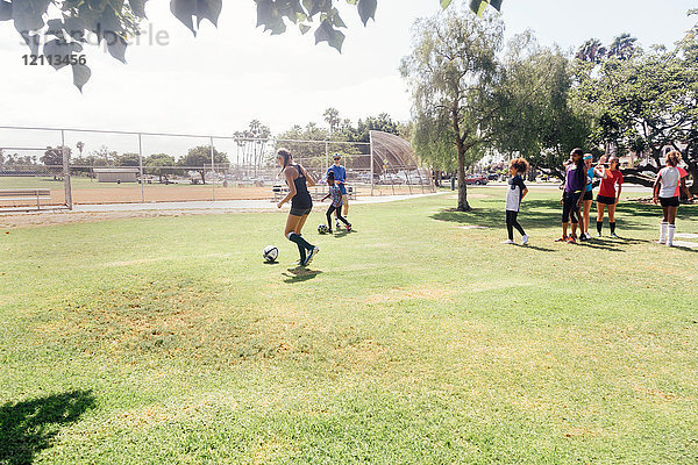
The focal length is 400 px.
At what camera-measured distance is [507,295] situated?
5.40 m

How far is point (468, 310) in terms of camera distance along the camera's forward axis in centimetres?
483

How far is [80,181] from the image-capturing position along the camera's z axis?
833 inches

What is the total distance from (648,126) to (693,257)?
55.8 ft

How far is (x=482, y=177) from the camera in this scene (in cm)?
5675

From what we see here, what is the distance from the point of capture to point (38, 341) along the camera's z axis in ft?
13.0

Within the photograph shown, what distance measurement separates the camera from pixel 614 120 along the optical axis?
831 inches

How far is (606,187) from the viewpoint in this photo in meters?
10.3

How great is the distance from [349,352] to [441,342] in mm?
931

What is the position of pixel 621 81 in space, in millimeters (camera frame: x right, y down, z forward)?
(14841, -8196, 21688)

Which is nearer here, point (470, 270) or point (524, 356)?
point (524, 356)

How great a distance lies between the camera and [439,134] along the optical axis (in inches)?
746

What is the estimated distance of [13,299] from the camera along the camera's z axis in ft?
17.2

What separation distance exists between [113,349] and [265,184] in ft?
89.1

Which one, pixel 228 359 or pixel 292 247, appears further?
pixel 292 247

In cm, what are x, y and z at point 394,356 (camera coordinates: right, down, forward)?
(42, 114, 367)

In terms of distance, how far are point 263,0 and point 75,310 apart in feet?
14.2

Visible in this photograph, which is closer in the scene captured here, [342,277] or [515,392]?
[515,392]

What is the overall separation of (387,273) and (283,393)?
3.87 meters

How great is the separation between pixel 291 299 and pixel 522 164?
6.66m

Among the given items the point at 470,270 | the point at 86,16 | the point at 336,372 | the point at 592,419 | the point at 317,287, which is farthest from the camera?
the point at 470,270

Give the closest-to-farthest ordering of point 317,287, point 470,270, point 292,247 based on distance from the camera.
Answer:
point 317,287 < point 470,270 < point 292,247

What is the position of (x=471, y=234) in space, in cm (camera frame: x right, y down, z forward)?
(355, 5, 1154)
